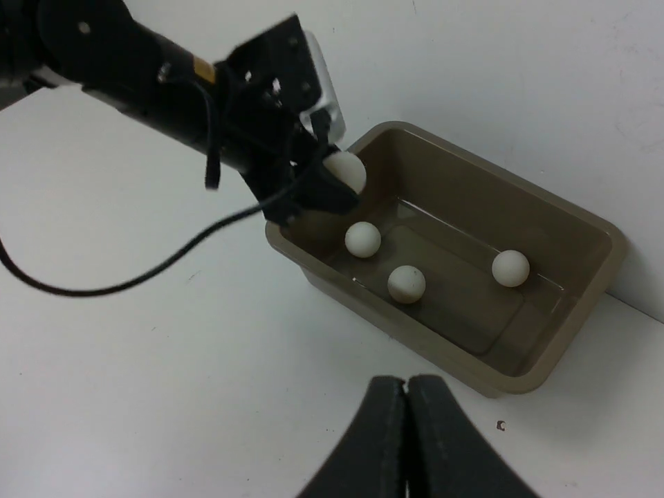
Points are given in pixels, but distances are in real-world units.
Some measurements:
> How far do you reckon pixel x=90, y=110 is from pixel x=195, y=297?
36.1 centimetres
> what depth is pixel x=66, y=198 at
79.1 centimetres
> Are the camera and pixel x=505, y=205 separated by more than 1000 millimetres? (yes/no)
No
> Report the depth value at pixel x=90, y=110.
89.3 centimetres
